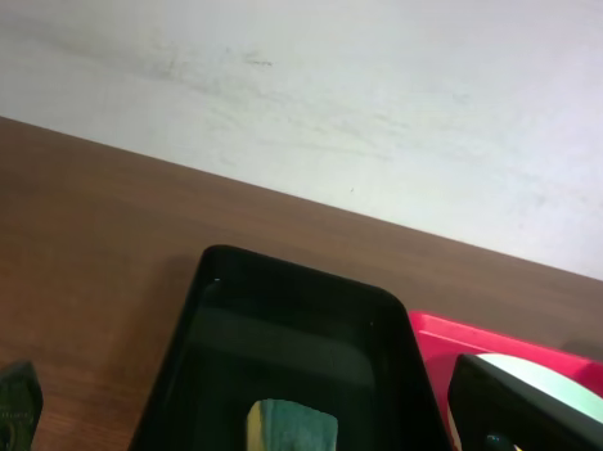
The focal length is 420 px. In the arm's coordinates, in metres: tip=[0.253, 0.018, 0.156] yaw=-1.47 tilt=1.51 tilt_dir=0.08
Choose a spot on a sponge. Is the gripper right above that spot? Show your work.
Sponge: pixel (288, 431)
Going straight down, the gripper lands: below the image
Offset right in the image: about 0.062 m
Offset up in the image: about 0.089 m
Image right, in the arm's axes = (cos(yaw), sin(yaw)) = (cos(-1.47), sin(-1.47)) = (0.101, -0.995)
Image up, in the arm's axes = (-sin(yaw), cos(yaw)) = (0.995, 0.101)
Move = offset right * image right + offset up * image up = 0.062 * (0.101, -0.995) + 0.089 * (0.995, 0.101) = (0.095, -0.053) m
Goal = tip + move = (0.253, 0.018) + (0.095, -0.053) = (0.348, -0.035) m
Length of the move = sqrt(0.095^2 + (-0.053)^2) = 0.109 m
Lined up (within 0.02 m)? 0.109 >= 0.02, so no
